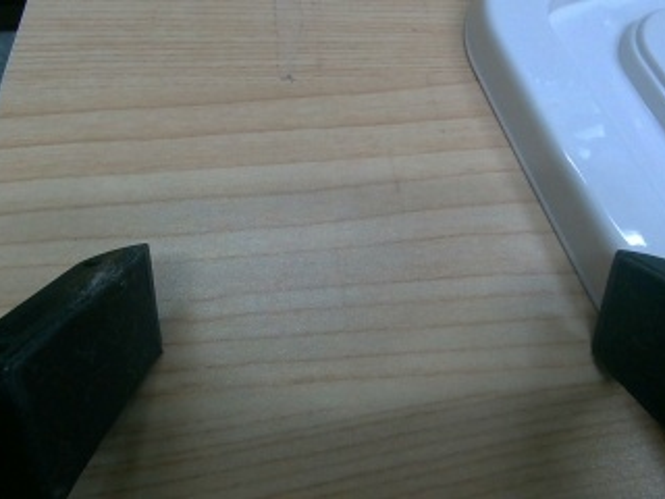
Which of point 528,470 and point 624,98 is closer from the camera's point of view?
point 528,470

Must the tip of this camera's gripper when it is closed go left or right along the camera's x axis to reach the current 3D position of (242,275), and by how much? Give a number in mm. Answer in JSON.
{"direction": "left", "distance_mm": 31}

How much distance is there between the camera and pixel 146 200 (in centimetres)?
11.1

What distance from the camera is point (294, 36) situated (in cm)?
13.5

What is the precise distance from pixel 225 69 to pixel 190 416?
0.09 m

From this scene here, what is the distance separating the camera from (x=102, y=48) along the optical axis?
0.437 ft

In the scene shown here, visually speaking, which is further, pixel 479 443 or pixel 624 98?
pixel 624 98

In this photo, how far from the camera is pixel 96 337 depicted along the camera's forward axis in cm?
6.9

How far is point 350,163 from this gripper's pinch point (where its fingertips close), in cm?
3.0

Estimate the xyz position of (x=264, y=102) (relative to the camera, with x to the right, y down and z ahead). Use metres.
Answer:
(-0.019, -0.040, 0.124)

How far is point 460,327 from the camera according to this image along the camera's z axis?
0.320 feet

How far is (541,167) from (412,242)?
0.04 metres

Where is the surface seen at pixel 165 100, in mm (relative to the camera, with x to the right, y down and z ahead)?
(-46, -41, 124)

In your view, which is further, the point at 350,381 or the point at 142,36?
the point at 142,36

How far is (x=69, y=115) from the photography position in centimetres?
12.2

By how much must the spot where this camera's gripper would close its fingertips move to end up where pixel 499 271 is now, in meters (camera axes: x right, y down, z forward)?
(0.028, -0.003, -0.010)

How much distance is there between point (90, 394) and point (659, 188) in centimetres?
13.2

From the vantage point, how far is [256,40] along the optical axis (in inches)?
5.29

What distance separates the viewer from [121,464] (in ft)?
0.28

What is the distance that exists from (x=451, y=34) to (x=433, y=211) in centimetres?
6.3

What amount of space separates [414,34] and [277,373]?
0.11 metres

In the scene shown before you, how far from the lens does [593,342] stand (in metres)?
0.09

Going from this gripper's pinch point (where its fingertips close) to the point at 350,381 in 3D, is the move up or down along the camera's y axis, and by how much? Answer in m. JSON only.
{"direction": "down", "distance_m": 0.020}

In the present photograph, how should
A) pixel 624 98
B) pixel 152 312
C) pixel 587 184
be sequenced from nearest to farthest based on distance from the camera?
1. pixel 152 312
2. pixel 587 184
3. pixel 624 98

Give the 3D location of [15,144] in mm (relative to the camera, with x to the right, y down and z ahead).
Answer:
(-83, -28, 118)

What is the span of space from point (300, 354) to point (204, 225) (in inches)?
1.53

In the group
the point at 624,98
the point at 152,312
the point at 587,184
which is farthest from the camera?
the point at 624,98
